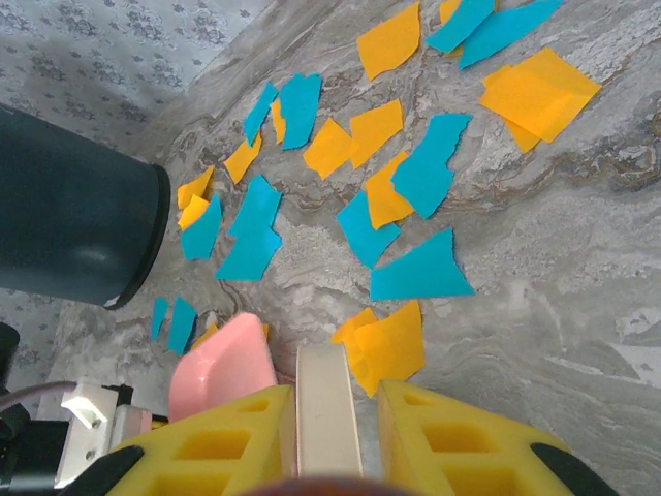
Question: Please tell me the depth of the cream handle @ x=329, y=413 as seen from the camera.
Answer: 8.8 centimetres

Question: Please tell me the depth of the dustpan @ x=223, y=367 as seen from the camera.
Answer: 33.8 centimetres

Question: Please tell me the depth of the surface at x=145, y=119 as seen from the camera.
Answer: 71.6 centimetres

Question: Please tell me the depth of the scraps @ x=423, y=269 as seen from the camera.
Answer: 26.5 centimetres

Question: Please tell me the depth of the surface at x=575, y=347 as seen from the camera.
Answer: 19.6 centimetres

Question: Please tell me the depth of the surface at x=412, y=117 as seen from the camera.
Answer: 30.9 centimetres

